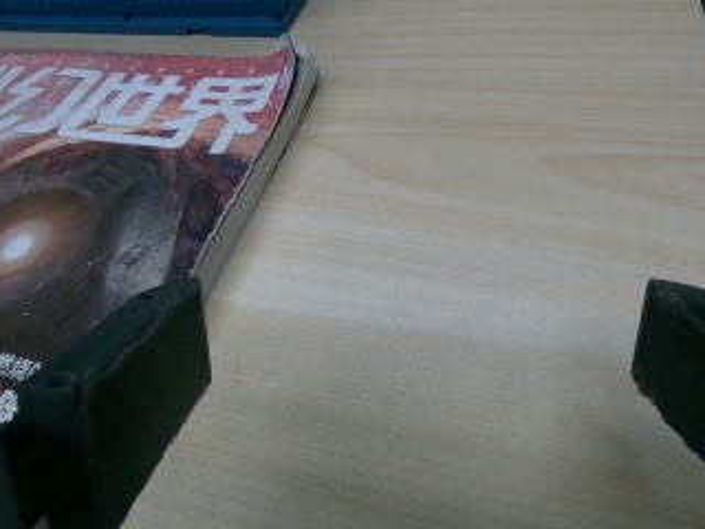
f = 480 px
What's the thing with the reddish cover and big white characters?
It's a magazine with Chinese lettering on the cover.
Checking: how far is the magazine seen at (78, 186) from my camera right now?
approx. 171 mm
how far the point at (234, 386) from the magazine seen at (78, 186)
approx. 99 mm
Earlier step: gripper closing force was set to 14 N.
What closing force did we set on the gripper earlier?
The gripper closing force was set to 14 N.
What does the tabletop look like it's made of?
Light wood or wood-grain laminate
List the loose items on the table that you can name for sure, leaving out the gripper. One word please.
Magazine
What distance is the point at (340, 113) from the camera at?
approx. 183 mm
